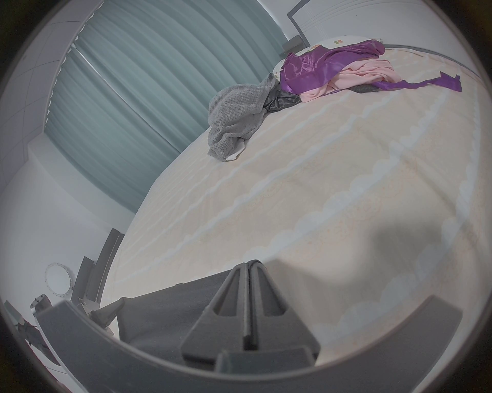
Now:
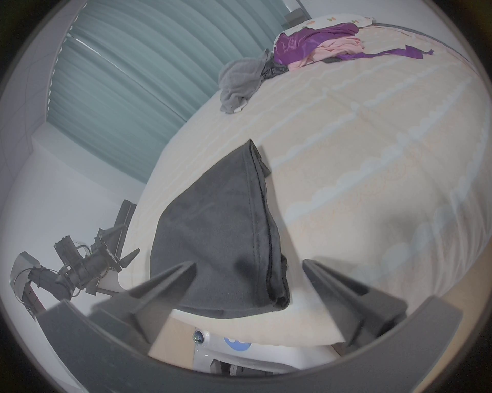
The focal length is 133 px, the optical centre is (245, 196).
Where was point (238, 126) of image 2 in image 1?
[232, 192]
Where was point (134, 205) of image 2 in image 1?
[121, 236]
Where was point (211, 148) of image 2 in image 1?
[192, 220]
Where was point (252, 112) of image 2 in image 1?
[255, 169]
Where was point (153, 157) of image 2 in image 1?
[144, 187]
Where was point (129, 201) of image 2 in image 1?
[117, 230]
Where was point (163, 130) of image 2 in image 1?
[155, 160]
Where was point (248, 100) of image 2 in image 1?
[247, 142]
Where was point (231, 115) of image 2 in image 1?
[223, 163]
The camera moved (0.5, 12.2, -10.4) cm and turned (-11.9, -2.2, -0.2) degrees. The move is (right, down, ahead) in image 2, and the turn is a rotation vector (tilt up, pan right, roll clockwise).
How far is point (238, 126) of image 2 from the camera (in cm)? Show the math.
Match in image 1: (232, 192)
Lens distortion: too large to triangulate
Depth ≈ 29.7 cm
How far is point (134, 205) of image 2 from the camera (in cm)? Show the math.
Match in image 1: (121, 236)
Lens distortion: too large to triangulate
Depth ≈ 194.7 cm
